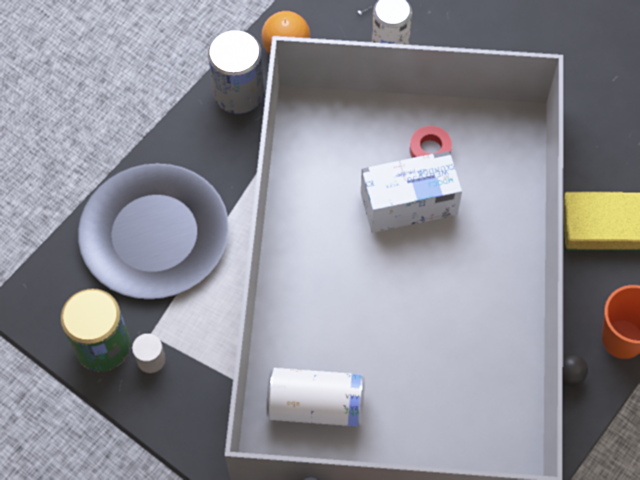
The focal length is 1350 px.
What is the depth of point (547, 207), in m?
1.859
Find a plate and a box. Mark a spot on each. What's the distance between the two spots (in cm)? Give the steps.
Plate: at (153, 231), depth ~ 186.4 cm
Box: at (410, 191), depth ~ 181.0 cm
Offset across the image ~ 35.6 cm
Depth offset = 186.4 - 181.0 = 5.4 cm
Distance = sqrt(offset across the image**2 + depth offset**2) = sqrt(35.6**2 + 5.4**2) = 36.0 cm
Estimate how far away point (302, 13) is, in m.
2.026
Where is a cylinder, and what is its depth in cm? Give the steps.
Location: (149, 353)
Edges: (143, 335), (155, 371)
Size in pixels = sqrt((155 - 143)**2 + (371 - 335)**2) = 38 px
Actual size ~ 5.2 cm
Depth = focal length * actual size / size in pixels = 1350 * 5.2 / 38 = 184.7 cm
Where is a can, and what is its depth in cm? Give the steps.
Location: (315, 397)
Edges: (267, 393), (363, 400)
Size in pixels = sqrt((363 - 267)**2 + (400 - 393)**2) = 96 px
Actual size ~ 12.2 cm
Depth = focal length * actual size / size in pixels = 1350 * 12.2 / 96 = 171.6 cm
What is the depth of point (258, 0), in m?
3.055
